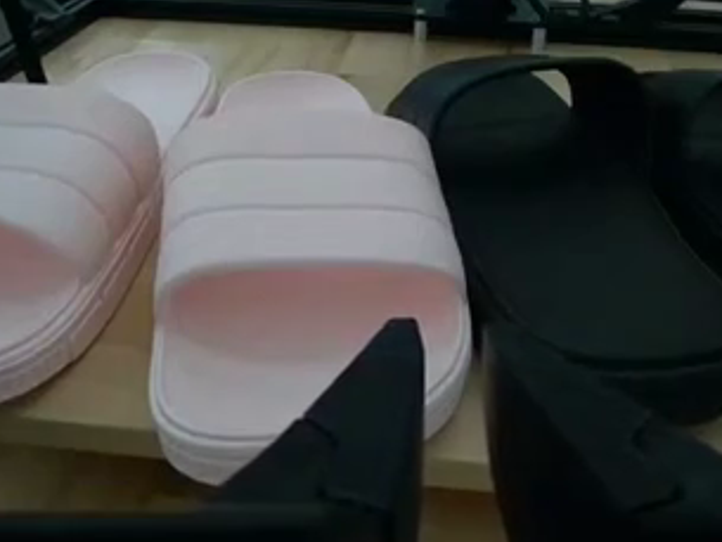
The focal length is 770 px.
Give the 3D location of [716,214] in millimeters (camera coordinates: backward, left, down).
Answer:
(-290, -137, -22)

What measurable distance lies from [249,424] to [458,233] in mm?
109

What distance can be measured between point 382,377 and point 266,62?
1.941ft

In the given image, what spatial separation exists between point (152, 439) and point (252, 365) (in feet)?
0.146

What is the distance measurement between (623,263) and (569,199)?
45 millimetres

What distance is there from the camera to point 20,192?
24.9 centimetres

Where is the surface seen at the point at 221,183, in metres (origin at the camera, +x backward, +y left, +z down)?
(-0.242, 0.044, -0.028)

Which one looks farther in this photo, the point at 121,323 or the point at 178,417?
the point at 121,323

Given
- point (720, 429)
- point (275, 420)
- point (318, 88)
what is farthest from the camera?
point (318, 88)

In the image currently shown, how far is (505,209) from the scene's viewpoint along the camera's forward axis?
11.16 inches

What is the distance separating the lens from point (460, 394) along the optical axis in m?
0.231

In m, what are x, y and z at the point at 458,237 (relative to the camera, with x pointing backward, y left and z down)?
(-0.266, -0.034, -0.012)

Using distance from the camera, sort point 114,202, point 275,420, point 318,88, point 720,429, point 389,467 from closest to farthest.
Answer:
point 389,467 < point 275,420 < point 720,429 < point 114,202 < point 318,88

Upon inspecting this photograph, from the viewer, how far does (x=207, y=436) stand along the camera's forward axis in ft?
0.637

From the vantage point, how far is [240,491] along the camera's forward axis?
62 millimetres

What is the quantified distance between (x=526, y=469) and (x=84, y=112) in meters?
0.239

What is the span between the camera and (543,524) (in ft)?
0.261

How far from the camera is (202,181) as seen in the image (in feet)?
0.797

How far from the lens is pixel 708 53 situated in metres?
0.673

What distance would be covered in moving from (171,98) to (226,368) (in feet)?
0.600

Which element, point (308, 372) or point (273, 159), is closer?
point (308, 372)

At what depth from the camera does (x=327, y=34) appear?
2.309 feet

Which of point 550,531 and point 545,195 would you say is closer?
point 550,531
